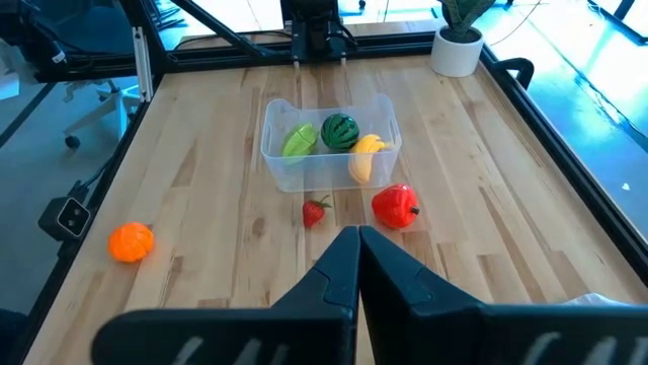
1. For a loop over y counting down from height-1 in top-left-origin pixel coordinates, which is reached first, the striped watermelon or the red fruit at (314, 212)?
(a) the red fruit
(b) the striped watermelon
(a) the red fruit
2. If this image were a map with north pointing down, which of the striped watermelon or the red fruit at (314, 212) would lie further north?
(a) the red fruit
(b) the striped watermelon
(a) the red fruit
